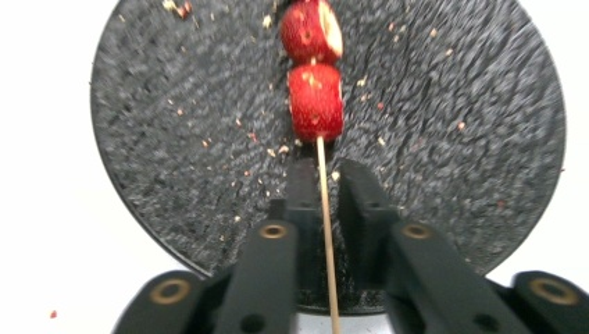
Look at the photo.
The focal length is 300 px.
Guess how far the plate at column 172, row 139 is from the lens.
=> The plate at column 172, row 139 sits about 124 mm away.
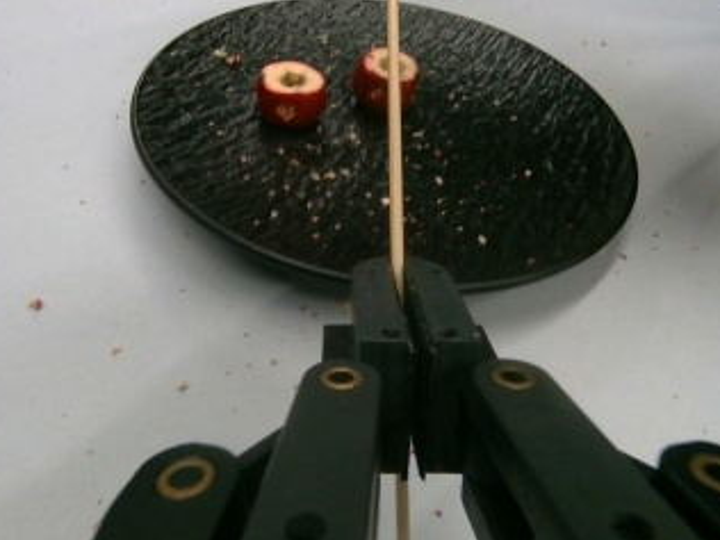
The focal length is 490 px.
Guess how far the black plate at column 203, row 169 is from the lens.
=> The black plate at column 203, row 169 sits about 174 mm away.
